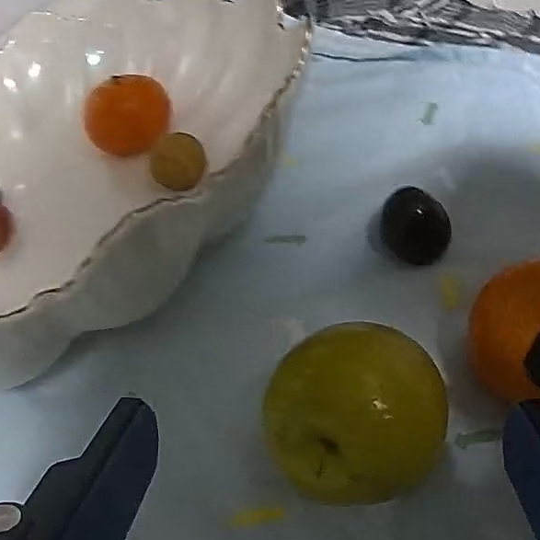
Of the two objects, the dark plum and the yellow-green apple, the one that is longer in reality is the yellow-green apple.
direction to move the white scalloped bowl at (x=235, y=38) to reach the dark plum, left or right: right
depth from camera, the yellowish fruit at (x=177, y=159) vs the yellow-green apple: farther
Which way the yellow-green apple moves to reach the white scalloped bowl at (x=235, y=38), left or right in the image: left.
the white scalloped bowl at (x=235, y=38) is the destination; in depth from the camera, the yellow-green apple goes farther
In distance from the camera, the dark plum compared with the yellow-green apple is farther.
